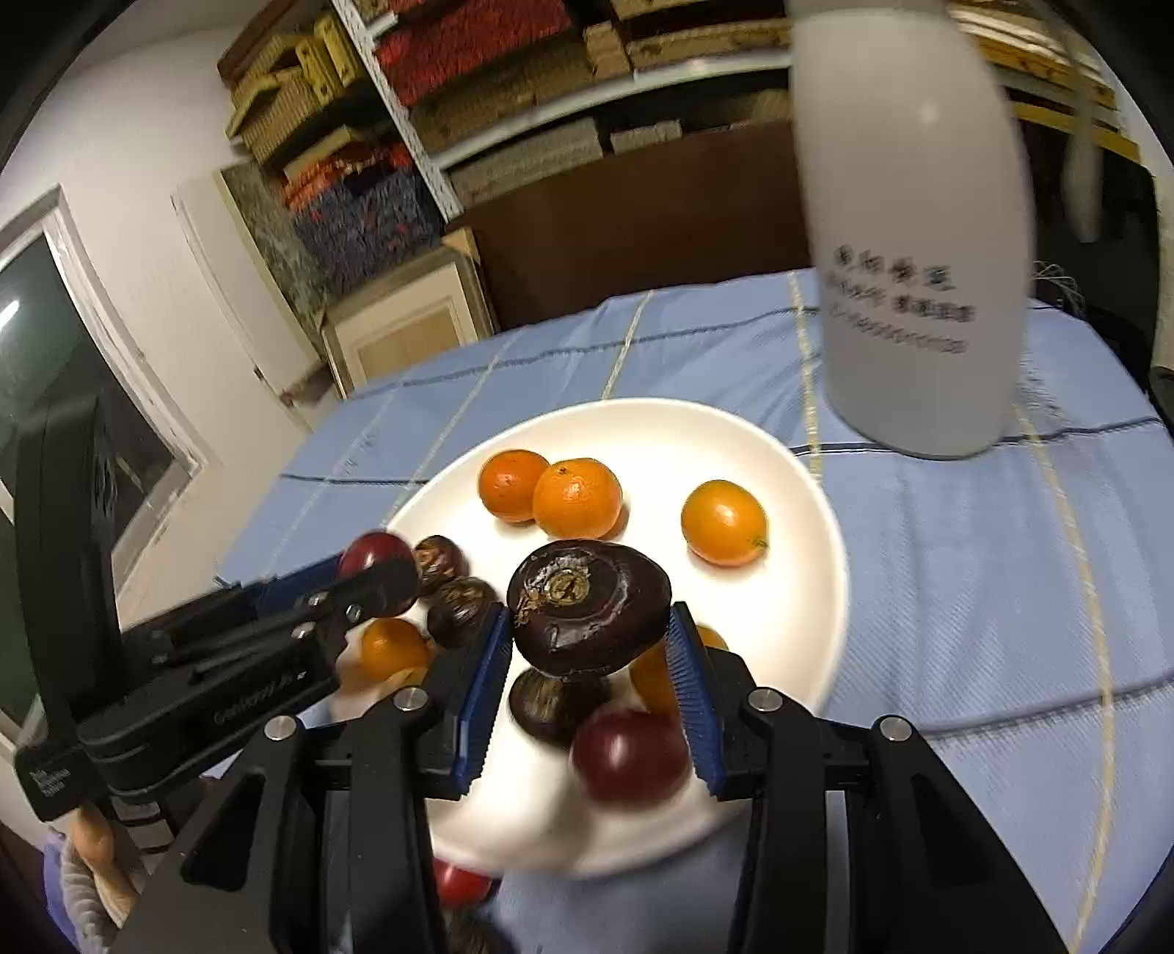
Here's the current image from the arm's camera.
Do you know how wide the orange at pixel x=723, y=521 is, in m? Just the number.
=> 0.038
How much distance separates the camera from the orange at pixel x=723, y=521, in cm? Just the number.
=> 18.4
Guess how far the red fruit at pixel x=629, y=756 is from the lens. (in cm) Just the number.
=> 12.4
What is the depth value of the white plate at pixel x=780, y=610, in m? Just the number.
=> 0.172
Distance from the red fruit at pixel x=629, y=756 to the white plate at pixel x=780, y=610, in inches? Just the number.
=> 3.5
